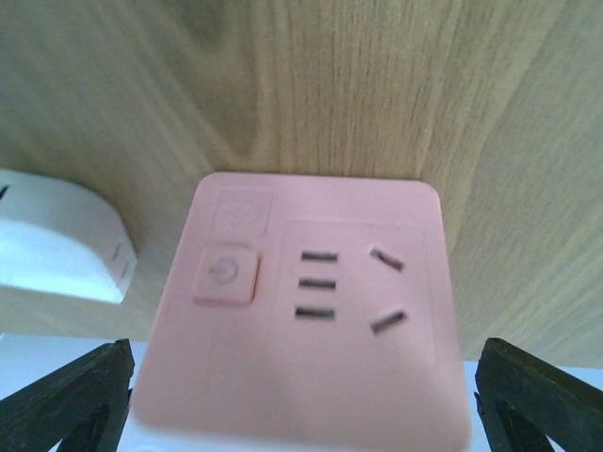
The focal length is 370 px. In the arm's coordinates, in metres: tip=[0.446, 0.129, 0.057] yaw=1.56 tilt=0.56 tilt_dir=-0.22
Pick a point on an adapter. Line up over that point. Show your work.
Adapter: pixel (304, 330)
Going straight down, the gripper lands at: (317, 233)
Offset right in the image ≈ 0.001 m
Offset up in the image ≈ 0.027 m, ignoring height (the point only appears below the landing spot because of the viewpoint)
Image right, in the arm's axes = (cos(yaw), sin(yaw)) = (cos(1.56), sin(1.56)) = (0.011, 1.000)
Image up, in the arm's axes = (-sin(yaw), cos(yaw)) = (-1.000, 0.011)
Move = offset right × image right + offset up × image up = 0.001 × (0.011, 1.000) + 0.027 × (-1.000, 0.011) = (-0.027, 0.001) m
New position = tip + move = (0.446, 0.129) + (-0.027, 0.001) = (0.419, 0.130) m
Length of the move = √((-0.027)² + 0.001²) = 0.027 m
Already lined up (within 0.02 m)? 0.027 ≥ 0.02, so no
